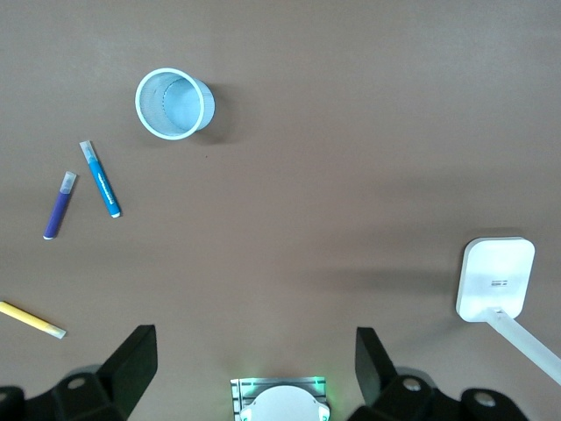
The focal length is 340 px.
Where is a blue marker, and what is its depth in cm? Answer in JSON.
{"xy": [96, 170], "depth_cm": 55.8}
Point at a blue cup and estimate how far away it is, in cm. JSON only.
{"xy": [173, 103], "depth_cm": 52.8}
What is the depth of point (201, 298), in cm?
64.0
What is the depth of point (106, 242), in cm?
60.5
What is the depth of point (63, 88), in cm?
52.6
